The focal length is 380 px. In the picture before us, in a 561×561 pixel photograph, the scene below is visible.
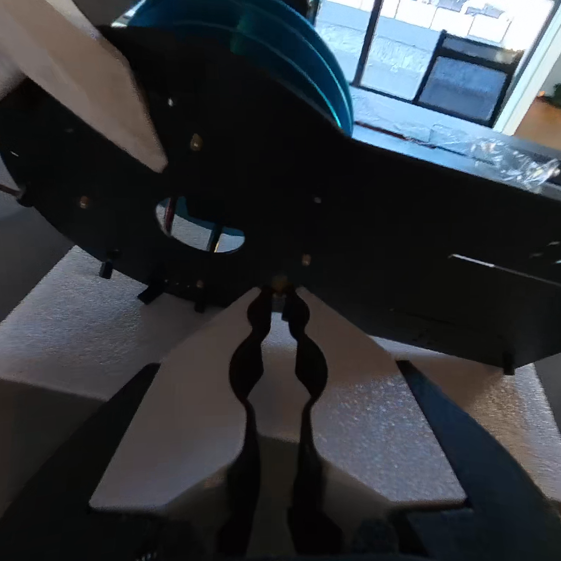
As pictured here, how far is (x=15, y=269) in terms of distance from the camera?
240 mm

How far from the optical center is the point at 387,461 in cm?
6.7

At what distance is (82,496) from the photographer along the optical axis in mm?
62

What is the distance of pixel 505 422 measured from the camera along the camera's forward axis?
0.680 ft

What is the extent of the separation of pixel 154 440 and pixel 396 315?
0.516 ft

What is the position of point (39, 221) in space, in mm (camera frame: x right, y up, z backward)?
(-173, 38, -283)

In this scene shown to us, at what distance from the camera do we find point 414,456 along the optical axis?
0.068 meters

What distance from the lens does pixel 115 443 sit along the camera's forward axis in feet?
0.235

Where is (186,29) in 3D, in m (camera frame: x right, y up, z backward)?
(-0.036, 0.093, -0.160)

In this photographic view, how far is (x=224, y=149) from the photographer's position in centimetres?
13.2

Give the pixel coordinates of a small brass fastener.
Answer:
[279, 281]

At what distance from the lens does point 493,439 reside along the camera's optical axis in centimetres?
7.1
